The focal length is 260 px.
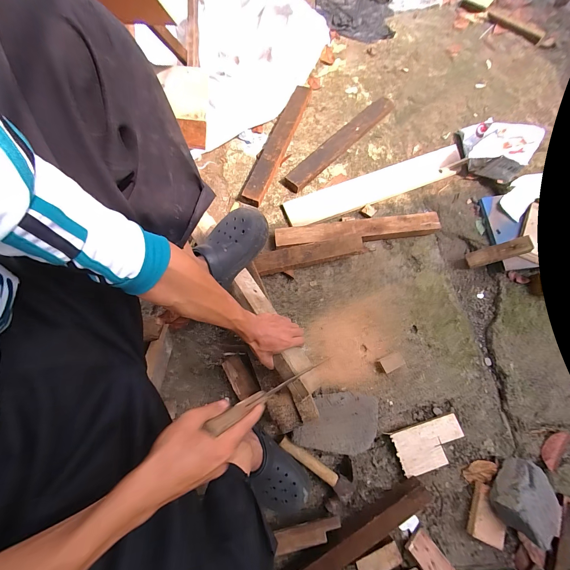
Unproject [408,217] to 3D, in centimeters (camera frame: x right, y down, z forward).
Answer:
(38.2, -20.7, 81.4)

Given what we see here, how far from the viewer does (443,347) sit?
2.423ft

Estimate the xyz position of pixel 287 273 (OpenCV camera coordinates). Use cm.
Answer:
(0.7, -3.5, 78.3)

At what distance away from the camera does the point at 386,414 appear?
27.31 inches

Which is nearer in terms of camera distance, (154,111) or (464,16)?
(154,111)

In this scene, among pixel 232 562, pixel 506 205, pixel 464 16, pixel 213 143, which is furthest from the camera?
pixel 464 16

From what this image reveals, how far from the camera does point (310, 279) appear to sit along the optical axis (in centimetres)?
79.5

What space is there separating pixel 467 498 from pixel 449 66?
148.3cm

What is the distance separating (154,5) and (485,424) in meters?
1.27

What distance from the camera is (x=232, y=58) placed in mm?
945

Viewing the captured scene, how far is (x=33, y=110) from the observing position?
238 millimetres

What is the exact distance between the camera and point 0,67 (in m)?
0.22

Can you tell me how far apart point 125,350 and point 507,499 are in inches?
32.65

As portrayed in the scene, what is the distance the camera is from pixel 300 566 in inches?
22.48

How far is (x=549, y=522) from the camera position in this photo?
0.55 m

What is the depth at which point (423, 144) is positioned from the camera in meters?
0.95

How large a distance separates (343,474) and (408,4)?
189.2 centimetres

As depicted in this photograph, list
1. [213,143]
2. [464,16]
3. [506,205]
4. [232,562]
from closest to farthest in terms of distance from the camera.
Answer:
[232,562] < [506,205] < [213,143] < [464,16]

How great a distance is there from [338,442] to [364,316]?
12.99 inches

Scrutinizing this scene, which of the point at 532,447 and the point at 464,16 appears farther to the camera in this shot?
the point at 464,16

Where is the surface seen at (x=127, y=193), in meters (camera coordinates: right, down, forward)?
(-0.198, -0.115, 0.331)

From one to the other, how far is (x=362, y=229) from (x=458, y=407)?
0.55 metres
